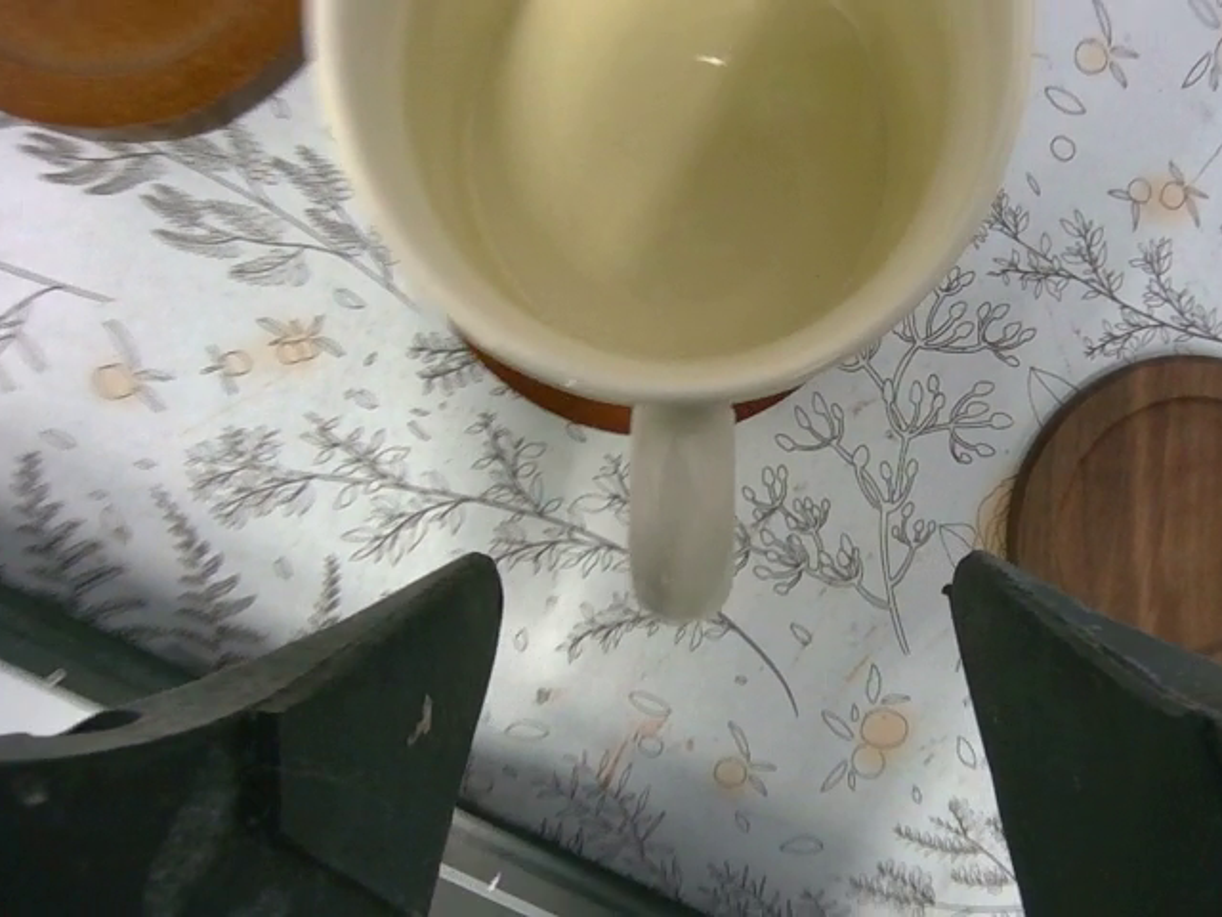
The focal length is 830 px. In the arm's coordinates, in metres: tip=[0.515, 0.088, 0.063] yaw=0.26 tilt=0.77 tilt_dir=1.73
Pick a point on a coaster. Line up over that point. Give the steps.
Coaster: at (1177, 507)
Going straight down, the gripper lands at: (725, 569)
Error right in the picture ≈ 0.122 m
Error up in the picture ≈ 0.001 m
Picture right, in the arm's axes = (cos(yaw), sin(yaw)) = (cos(0.26), sin(0.26)) = (0.966, 0.257)
Picture up, in the arm's axes = (-sin(yaw), cos(yaw)) = (-0.257, 0.966)
Move = error right × picture right + error up × picture up = 0.122 × (0.966, 0.257) + 0.001 × (-0.257, 0.966) = (0.118, 0.032) m
New position = tip + move = (0.515, 0.088) + (0.118, 0.032) = (0.633, 0.120) m
Length of the move = √(0.118² + 0.032²) = 0.122 m
Lined up before moving (within 0.02 m)? 0.122 ≥ 0.02, so no
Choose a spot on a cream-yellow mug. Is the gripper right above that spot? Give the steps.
Cream-yellow mug: at (676, 172)
Going straight down, the gripper lands at: (725, 569)
Error right in the picture ≈ -0.007 m
Error up in the picture ≈ 0.080 m
Picture right, in the arm's axes = (cos(yaw), sin(yaw)) = (cos(0.26), sin(0.26)) = (0.966, 0.257)
Picture up, in the arm's axes = (-sin(yaw), cos(yaw)) = (-0.257, 0.966)
Move = error right × picture right + error up × picture up = -0.007 × (0.966, 0.257) + 0.080 × (-0.257, 0.966) = (-0.027, 0.075) m
New position = tip + move = (0.515, 0.088) + (-0.027, 0.075) = (0.488, 0.163) m
Length of the move = √((-0.027)² + 0.075²) = 0.080 m
Lined up (within 0.02 m)? 0.080 ≥ 0.02, so no
